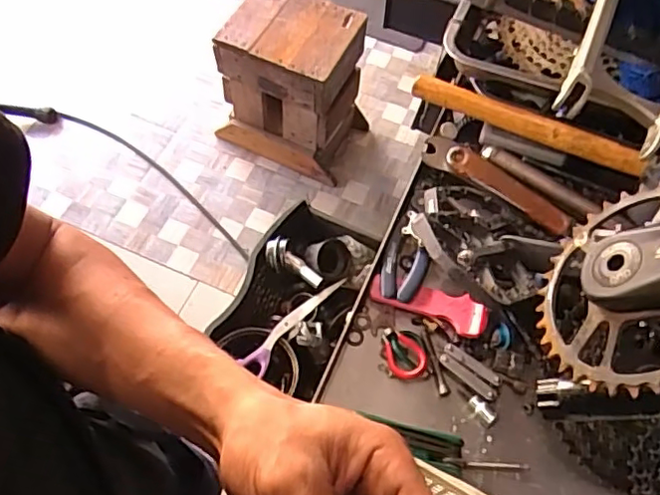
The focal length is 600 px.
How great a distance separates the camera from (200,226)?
5.329ft

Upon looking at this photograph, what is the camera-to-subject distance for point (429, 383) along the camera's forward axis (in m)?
0.592

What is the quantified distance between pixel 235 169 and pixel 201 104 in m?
0.285

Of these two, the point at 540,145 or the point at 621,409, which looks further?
the point at 540,145

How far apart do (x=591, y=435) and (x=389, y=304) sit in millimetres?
220

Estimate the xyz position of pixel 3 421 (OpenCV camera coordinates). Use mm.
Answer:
(-193, 103, 353)

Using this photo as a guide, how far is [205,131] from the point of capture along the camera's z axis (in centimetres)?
178.2

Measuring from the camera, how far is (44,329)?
0.396 meters

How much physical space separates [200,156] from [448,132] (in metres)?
1.137

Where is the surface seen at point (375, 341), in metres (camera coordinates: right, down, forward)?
(0.046, 0.094, 0.607)

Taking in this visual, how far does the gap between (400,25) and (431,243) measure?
3.146 feet

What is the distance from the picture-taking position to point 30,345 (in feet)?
1.306

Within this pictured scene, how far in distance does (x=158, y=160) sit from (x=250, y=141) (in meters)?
0.269

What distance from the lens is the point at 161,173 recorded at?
1687mm

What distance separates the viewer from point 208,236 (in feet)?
5.283

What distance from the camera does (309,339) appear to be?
0.658 meters

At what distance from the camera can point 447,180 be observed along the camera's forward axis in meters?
0.679

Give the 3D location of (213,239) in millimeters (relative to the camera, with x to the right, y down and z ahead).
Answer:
(-314, -22, 1608)

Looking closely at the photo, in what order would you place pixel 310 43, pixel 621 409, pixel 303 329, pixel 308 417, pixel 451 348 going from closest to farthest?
pixel 308 417, pixel 621 409, pixel 451 348, pixel 303 329, pixel 310 43

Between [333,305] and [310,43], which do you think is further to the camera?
[310,43]

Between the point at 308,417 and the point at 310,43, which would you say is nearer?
the point at 308,417

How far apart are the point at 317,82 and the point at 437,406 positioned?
96.2 centimetres

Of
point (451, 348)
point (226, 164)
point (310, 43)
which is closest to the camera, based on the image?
point (451, 348)
